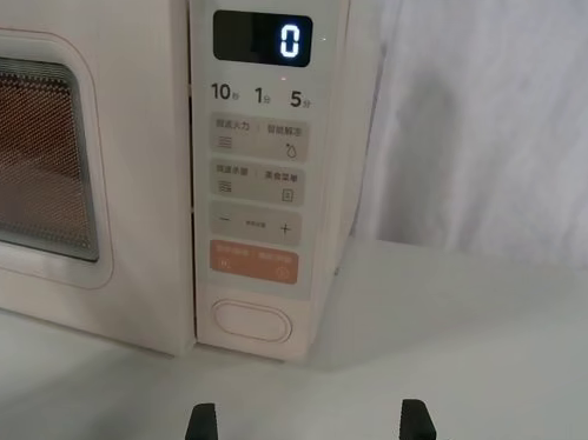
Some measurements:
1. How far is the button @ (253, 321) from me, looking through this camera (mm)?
319 mm.
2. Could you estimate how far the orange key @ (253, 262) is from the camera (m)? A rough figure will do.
0.30 m.
